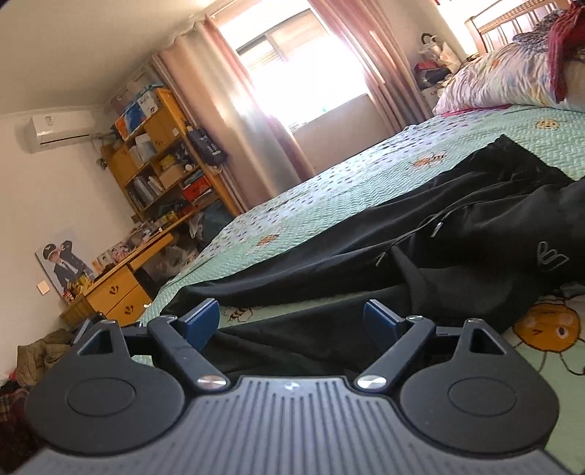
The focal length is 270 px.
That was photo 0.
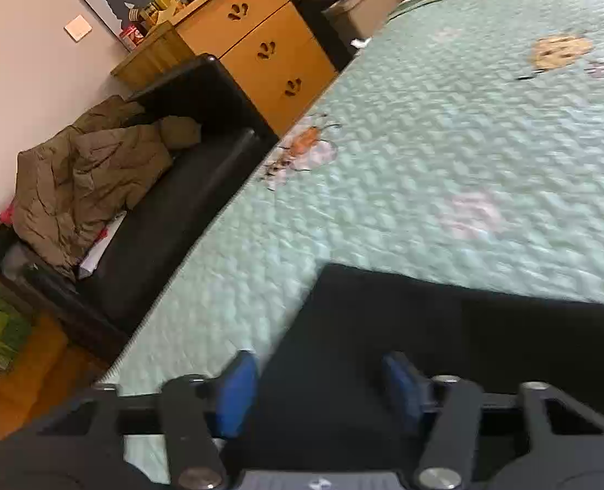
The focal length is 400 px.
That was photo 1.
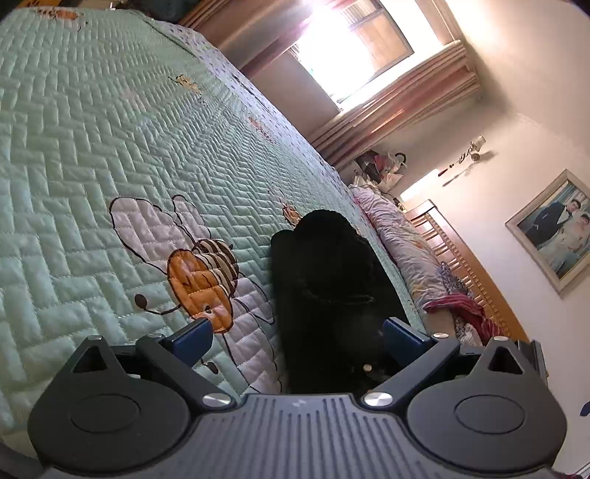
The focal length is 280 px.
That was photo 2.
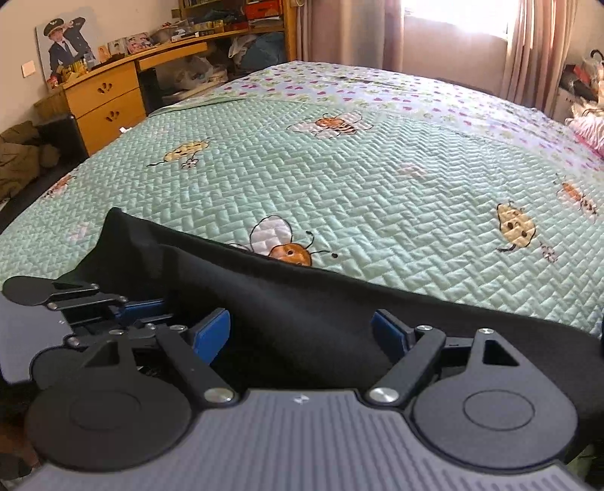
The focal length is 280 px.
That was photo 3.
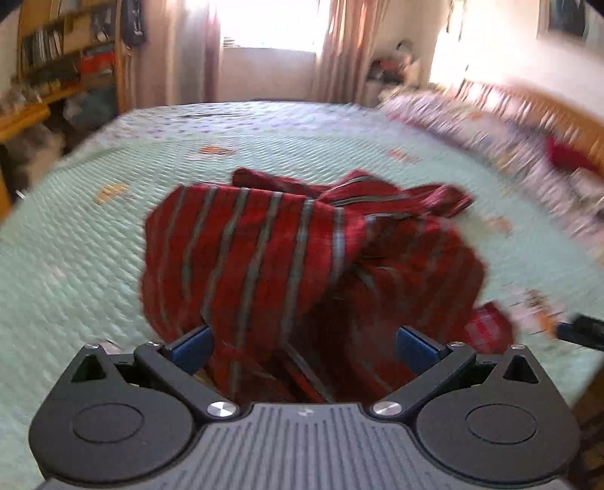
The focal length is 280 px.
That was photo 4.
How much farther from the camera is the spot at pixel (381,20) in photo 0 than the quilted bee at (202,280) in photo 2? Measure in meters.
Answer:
1.65 m.
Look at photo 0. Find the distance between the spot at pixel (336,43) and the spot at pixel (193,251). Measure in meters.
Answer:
2.43 m.
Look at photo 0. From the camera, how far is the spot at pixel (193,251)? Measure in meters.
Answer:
2.51 m.
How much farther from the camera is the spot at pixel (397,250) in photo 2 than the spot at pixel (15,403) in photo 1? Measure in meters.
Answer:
0.75 m.
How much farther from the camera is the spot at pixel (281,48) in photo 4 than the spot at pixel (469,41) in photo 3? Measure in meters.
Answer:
0.57 m.
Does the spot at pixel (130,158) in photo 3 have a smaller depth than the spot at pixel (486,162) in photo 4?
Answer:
Yes.
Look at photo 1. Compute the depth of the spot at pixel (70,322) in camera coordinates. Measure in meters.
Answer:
0.78 m.
